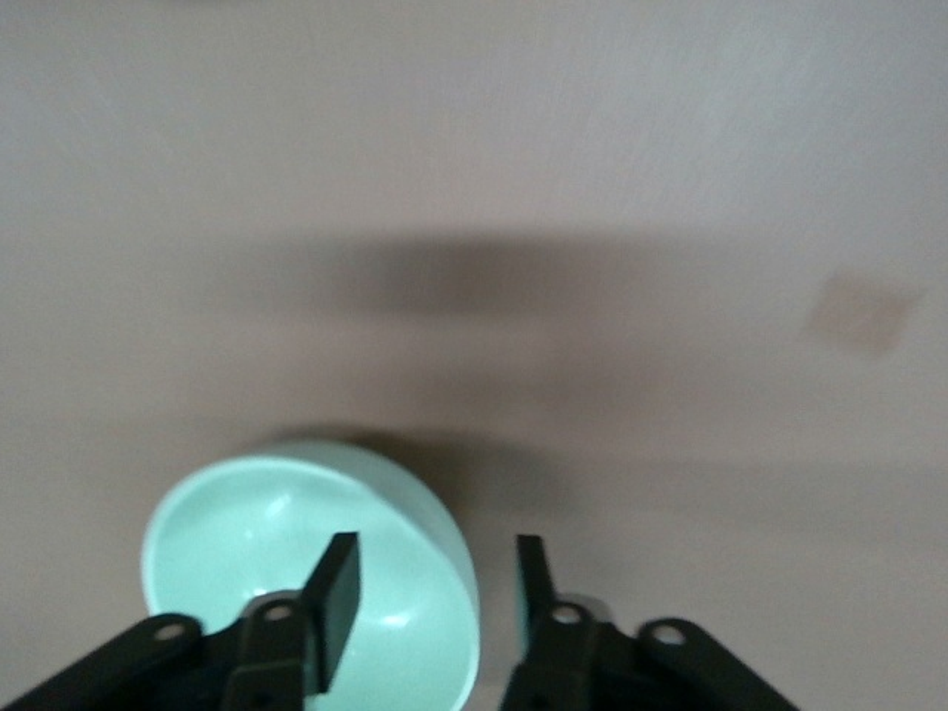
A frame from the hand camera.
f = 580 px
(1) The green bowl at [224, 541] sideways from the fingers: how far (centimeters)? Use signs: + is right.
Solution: -10.1
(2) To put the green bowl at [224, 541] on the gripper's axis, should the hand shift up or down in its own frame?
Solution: down
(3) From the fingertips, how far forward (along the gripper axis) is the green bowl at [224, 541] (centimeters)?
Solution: 8.6
